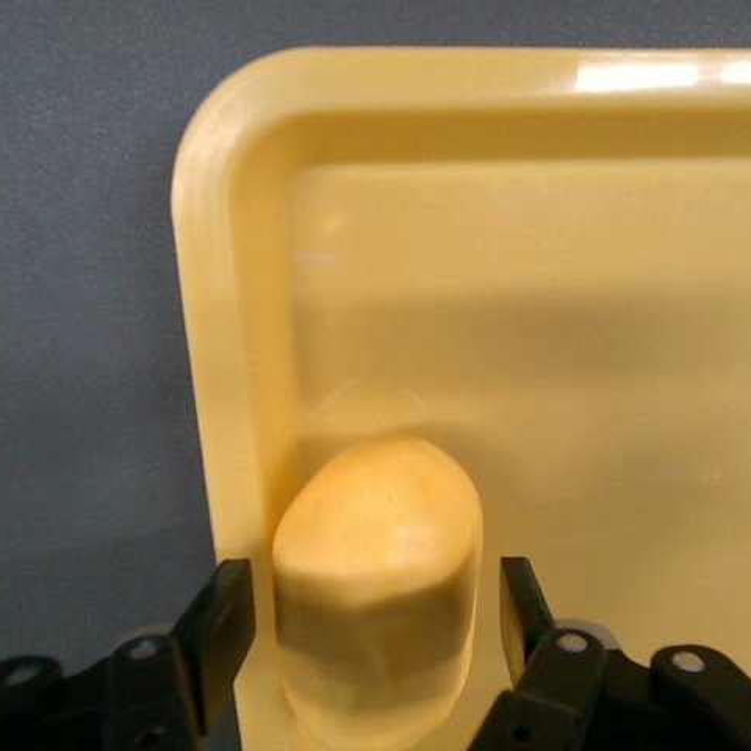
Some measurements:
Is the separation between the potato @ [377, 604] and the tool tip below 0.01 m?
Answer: Nope.
